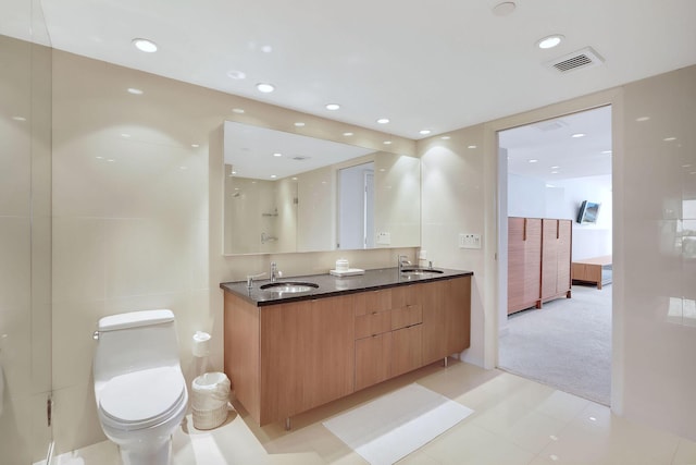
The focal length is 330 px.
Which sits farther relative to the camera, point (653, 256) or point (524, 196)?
point (524, 196)

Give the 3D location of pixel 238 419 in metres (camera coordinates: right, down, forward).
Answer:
(-0.74, 1.27, 2.25)

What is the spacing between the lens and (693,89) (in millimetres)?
2035

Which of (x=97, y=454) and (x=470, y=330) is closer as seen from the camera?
(x=97, y=454)

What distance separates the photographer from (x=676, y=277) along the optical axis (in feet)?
6.88

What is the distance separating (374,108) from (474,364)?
2561 millimetres

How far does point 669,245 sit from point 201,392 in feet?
10.3

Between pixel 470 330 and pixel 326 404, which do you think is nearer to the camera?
pixel 326 404

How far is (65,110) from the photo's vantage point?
6.25ft

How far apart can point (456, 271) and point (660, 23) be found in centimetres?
223

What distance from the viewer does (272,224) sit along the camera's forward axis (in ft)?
8.76

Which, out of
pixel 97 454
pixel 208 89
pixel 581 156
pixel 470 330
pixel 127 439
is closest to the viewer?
pixel 127 439

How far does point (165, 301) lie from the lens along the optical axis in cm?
221

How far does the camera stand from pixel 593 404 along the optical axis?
8.15 ft

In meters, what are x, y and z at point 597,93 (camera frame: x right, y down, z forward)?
(1.83, -1.02, 2.43)

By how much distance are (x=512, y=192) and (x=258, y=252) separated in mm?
4561

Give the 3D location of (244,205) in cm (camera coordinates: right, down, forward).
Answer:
(-79, -21, 252)

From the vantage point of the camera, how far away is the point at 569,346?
12.2ft

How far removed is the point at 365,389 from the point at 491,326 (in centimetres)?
133

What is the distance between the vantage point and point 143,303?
2.13 m

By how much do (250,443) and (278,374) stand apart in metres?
0.45

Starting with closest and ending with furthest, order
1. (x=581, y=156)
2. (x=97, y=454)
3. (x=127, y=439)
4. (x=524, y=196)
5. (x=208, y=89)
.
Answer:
(x=127, y=439)
(x=97, y=454)
(x=208, y=89)
(x=581, y=156)
(x=524, y=196)

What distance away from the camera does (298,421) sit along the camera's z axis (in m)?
2.26
